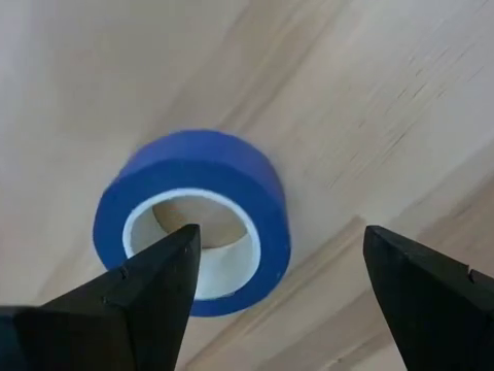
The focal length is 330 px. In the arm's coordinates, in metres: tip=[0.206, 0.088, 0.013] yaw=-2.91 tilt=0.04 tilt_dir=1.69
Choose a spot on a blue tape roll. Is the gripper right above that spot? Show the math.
Blue tape roll: at (200, 163)
Spot straight below the gripper: (284, 246)
Gap right in the image ≈ -0.025 m
Gap up in the image ≈ 0.030 m
Image right, in the arm's axes = (cos(yaw), sin(yaw)) = (cos(-2.91), sin(-2.91)) = (-0.973, -0.230)
Image up, in the arm's axes = (-sin(yaw), cos(yaw)) = (0.230, -0.973)
Move = gap right × image right + gap up × image up = -0.025 × (-0.973, -0.230) + 0.030 × (0.230, -0.973) = (0.031, -0.023) m
Target = tip + move = (0.206, 0.088) + (0.031, -0.023) = (0.237, 0.065) m
Distance to move = √(0.031² + (-0.023)²) = 0.039 m
Lined up (within 0.02 m)? 0.039 ≥ 0.02, so no
